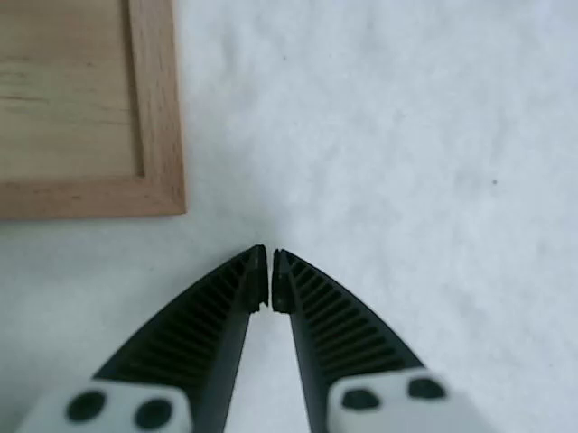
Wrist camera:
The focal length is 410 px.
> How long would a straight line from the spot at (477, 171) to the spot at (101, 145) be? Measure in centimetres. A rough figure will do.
From the spot at (477, 171) to the spot at (101, 145) it is 11 cm.
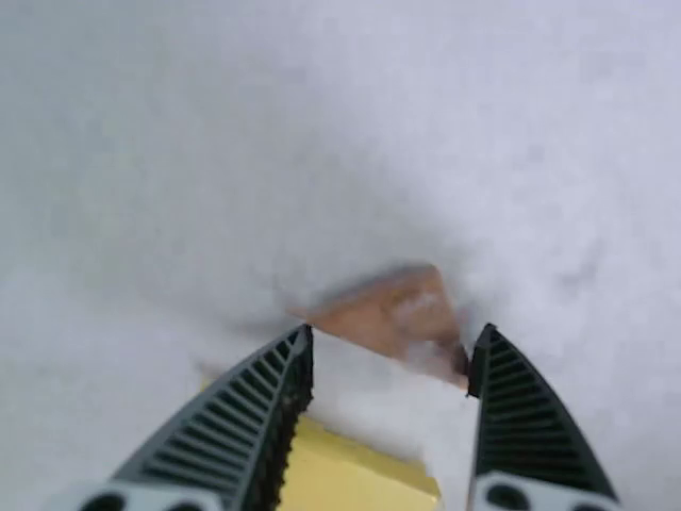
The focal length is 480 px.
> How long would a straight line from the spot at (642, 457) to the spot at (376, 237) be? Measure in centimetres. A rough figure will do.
From the spot at (642, 457) to the spot at (376, 237) it is 10 cm.
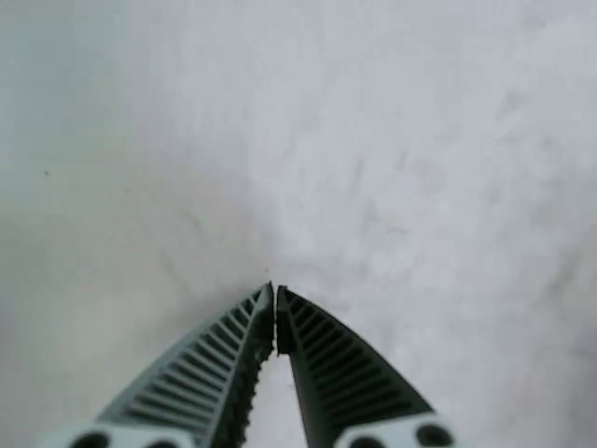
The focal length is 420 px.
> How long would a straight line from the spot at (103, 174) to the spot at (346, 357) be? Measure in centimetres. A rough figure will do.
From the spot at (103, 174) to the spot at (346, 357) it is 9 cm.
